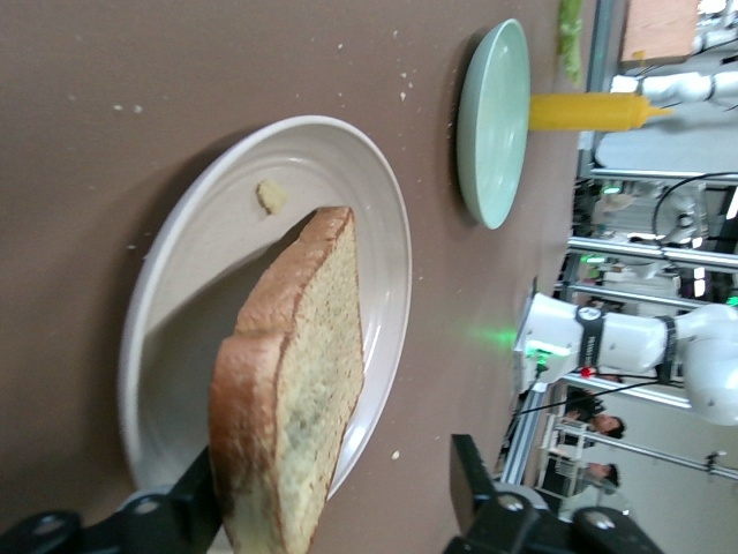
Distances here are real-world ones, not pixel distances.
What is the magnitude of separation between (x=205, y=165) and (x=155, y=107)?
0.090 ft

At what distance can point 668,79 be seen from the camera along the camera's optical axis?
2097 millimetres

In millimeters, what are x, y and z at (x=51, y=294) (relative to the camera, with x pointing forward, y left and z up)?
(133, 97, -4)

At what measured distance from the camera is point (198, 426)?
0.592 feet

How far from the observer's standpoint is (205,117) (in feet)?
0.561

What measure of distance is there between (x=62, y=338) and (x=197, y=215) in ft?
0.194

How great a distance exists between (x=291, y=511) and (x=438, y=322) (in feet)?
1.102

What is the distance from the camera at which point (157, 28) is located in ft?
0.489

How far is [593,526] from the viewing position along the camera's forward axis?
0.098 m

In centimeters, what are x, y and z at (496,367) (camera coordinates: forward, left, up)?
(74.9, -20.7, -14.4)

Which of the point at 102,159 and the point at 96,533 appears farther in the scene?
the point at 102,159

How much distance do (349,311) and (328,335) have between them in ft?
0.146

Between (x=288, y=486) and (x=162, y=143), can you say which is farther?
(x=162, y=143)

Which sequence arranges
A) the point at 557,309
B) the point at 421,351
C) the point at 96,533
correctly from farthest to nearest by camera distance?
the point at 557,309, the point at 421,351, the point at 96,533

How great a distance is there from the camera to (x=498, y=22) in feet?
1.514

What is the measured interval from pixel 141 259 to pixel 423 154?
248 millimetres

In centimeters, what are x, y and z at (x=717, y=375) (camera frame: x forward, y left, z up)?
(73.4, -57.2, -15.5)

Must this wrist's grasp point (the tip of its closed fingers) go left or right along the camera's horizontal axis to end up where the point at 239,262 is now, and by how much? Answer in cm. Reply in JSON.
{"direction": "left", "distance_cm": 4.6}

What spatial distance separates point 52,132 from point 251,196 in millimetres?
75

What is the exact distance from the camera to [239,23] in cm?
17.8

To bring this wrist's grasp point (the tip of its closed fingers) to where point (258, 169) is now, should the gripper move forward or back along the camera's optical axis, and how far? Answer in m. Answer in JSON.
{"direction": "forward", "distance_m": 0.024}

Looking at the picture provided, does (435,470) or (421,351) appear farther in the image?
(435,470)

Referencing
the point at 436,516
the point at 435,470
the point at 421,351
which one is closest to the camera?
the point at 421,351

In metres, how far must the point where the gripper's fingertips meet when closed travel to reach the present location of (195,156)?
0.124

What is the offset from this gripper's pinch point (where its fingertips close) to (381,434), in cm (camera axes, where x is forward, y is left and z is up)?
(20.0, -1.7, -6.2)

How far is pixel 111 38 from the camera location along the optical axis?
0.137m

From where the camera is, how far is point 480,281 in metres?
0.565
